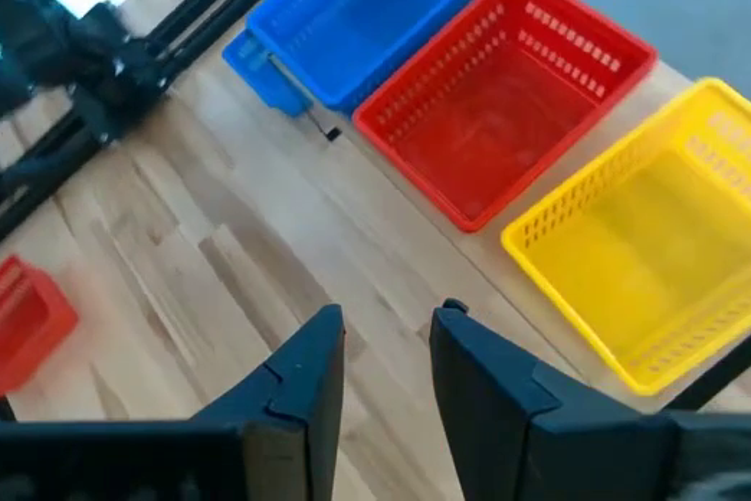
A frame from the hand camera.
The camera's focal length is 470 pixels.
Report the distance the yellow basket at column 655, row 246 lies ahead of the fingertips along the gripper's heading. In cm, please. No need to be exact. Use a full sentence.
The fingertips would come level with the yellow basket at column 655, row 246 after a forward move of 18 centimeters.
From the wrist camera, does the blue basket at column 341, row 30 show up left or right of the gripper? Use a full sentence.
The side of the gripper that the blue basket at column 341, row 30 is on is the left.
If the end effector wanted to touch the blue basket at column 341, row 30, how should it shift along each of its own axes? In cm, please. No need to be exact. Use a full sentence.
Move the gripper 1 centimeter left, 9 centimeters up and 35 centimeters forward.
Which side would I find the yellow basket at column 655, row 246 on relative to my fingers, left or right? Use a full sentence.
To line up with the yellow basket at column 655, row 246, the gripper must shift right.
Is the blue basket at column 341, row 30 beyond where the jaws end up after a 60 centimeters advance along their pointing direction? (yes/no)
No.
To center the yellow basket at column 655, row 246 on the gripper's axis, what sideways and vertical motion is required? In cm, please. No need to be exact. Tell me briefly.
Go 19 centimeters right and 5 centimeters down.
